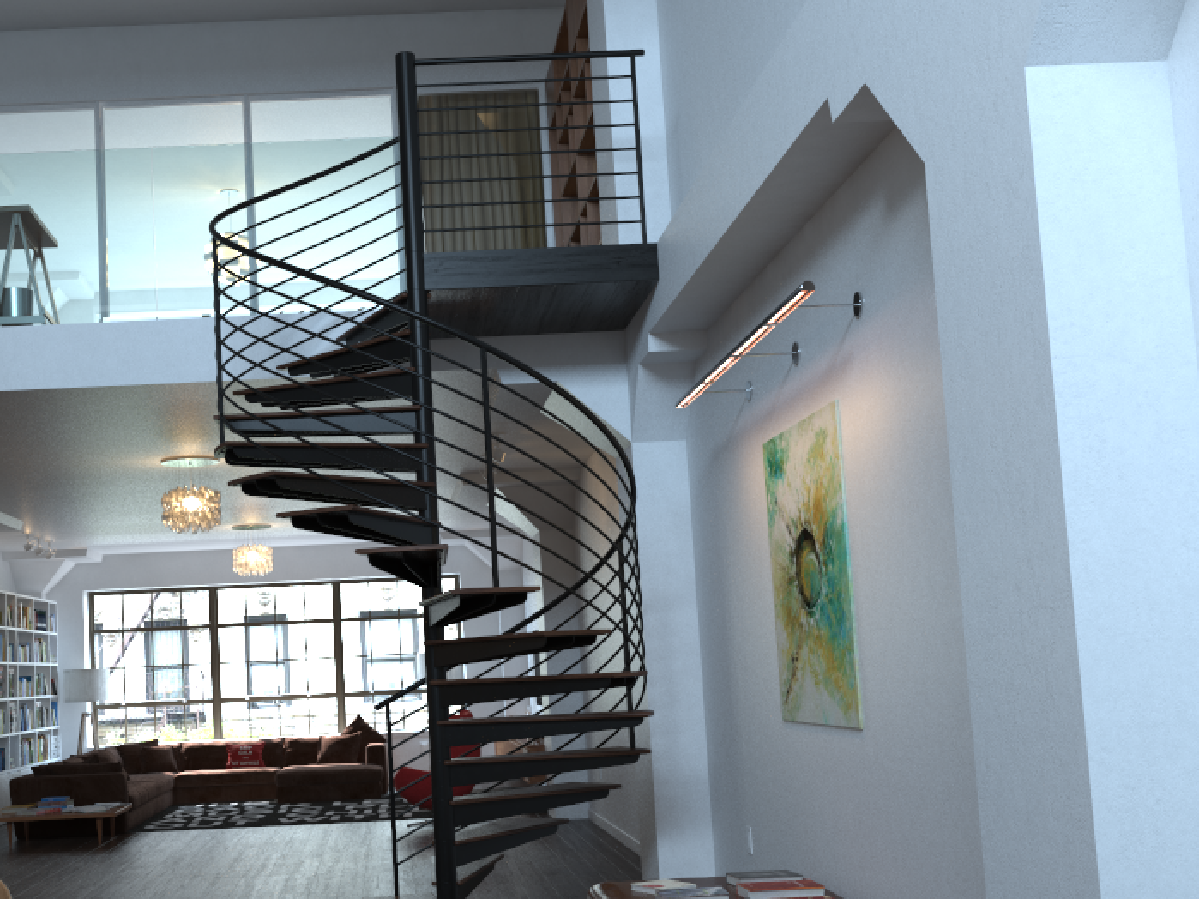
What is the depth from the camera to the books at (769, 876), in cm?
597.0
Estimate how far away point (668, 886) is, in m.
5.909
